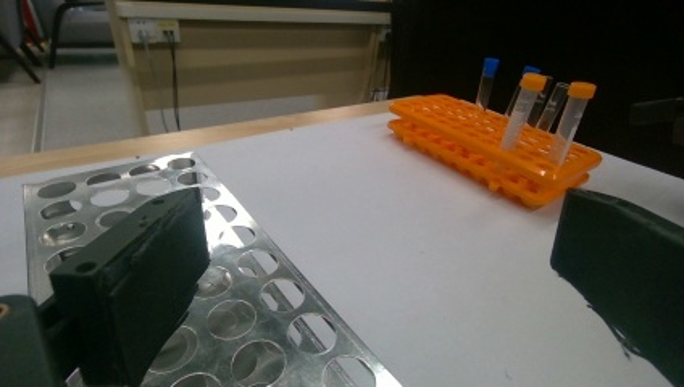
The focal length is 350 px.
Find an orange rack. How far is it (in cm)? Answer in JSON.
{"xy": [446, 126], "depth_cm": 43.4}
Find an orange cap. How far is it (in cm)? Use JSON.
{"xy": [579, 91], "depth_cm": 33.0}
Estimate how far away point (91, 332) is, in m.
0.058
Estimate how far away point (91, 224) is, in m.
0.180
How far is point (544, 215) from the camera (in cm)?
37.1
